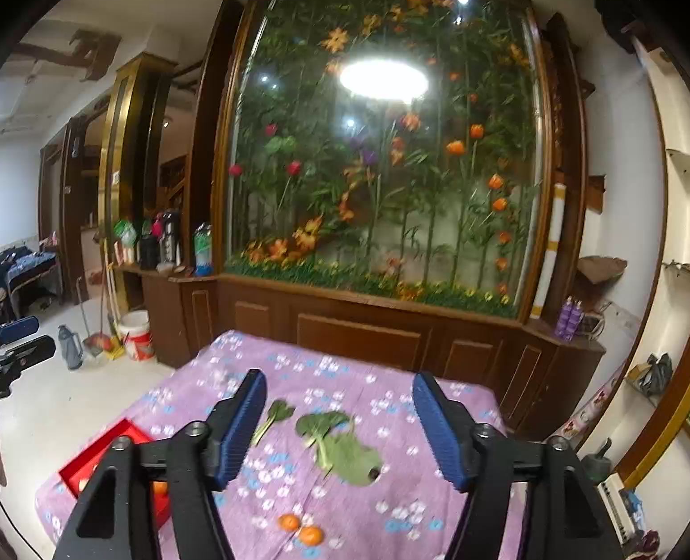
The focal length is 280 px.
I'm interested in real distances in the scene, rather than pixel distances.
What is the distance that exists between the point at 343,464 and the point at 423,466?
167 mm

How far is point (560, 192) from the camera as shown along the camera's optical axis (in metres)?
1.138

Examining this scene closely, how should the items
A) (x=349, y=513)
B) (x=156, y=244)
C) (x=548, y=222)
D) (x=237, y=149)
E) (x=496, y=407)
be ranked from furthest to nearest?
(x=156, y=244) > (x=237, y=149) > (x=548, y=222) > (x=496, y=407) > (x=349, y=513)

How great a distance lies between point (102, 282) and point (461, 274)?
2.729 metres

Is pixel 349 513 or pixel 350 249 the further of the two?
pixel 350 249

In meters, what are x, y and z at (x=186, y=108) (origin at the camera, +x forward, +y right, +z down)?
(3.124, -2.411, -2.732)

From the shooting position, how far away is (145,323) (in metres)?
1.637

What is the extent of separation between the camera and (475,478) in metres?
0.057

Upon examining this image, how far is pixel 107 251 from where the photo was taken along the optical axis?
5.150ft

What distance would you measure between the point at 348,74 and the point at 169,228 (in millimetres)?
1551

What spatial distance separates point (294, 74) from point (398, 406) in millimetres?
1660

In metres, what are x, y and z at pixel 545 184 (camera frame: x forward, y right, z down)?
(1.080, 1.035, -0.517)

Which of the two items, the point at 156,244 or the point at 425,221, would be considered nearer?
the point at 425,221

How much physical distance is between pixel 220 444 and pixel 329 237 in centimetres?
140.4

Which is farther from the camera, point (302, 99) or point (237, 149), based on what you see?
point (237, 149)

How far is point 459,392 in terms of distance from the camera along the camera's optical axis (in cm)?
67.9

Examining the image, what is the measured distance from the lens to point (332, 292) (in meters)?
1.448

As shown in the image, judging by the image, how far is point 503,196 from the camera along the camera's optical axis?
3.994 ft

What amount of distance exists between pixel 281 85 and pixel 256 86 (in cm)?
18.0

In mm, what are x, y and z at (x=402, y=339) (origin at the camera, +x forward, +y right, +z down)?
(1416, 306, 313)

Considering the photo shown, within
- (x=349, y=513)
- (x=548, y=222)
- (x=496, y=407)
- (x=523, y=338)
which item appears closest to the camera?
(x=349, y=513)

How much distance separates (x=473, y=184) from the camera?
4.058 feet

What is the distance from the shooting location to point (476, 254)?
4.415 feet
